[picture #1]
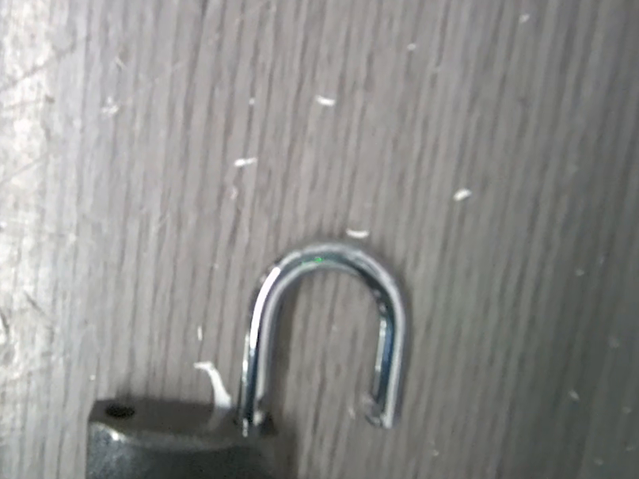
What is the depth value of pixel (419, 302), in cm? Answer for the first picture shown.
9.8 centimeters
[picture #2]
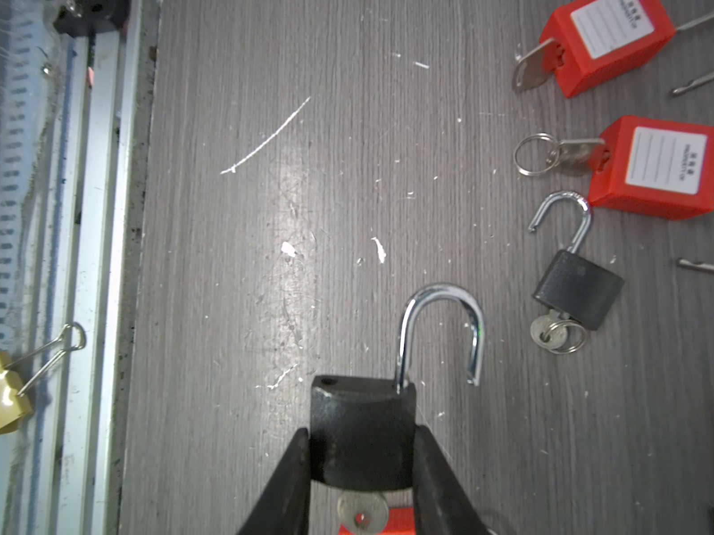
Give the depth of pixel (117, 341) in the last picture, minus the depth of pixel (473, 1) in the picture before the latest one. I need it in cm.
13.1 centimeters
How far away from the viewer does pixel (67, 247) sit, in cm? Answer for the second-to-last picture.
8.9 centimeters
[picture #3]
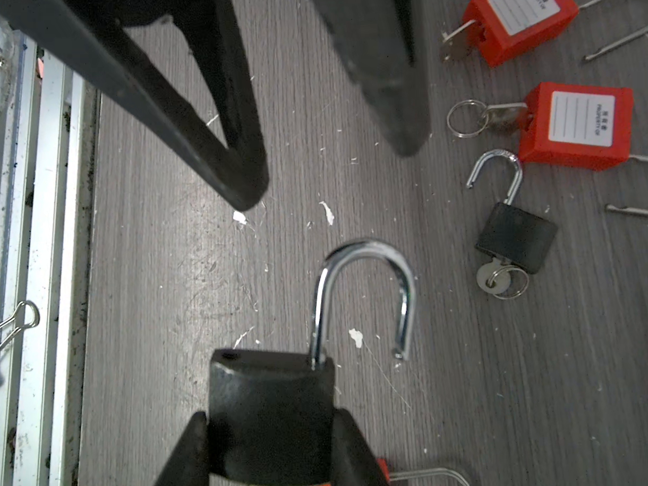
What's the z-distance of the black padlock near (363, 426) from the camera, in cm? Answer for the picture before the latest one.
8.6 centimeters
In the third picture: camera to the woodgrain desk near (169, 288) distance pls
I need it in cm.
24.0 centimeters
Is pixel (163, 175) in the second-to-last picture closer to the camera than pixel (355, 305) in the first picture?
No
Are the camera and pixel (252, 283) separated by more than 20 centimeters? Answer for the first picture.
No
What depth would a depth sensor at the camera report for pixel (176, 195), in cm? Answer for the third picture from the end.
9.0 centimeters
